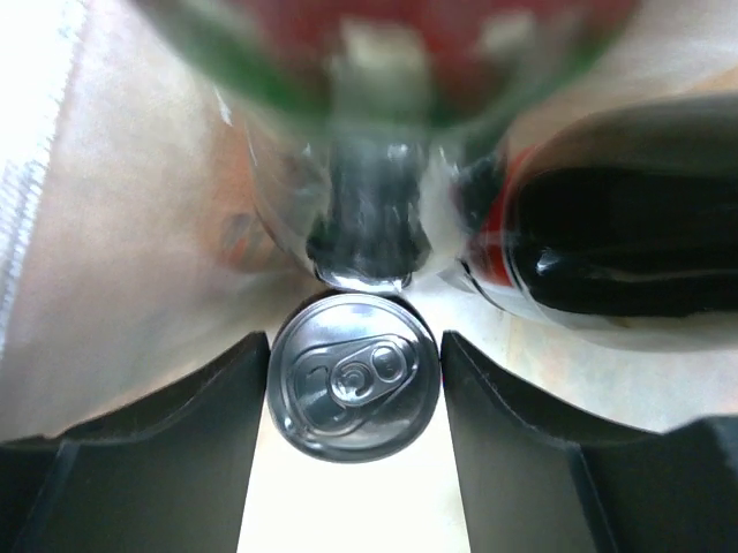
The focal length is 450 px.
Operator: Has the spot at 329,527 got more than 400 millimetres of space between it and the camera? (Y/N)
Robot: N.
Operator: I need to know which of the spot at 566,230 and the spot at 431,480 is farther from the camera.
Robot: spot at 431,480
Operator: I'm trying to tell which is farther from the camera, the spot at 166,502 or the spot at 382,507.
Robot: spot at 382,507
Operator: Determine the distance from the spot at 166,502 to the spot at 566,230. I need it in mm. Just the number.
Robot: 87
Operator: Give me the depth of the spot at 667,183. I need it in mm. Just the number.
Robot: 72
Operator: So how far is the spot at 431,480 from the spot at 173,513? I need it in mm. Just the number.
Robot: 259
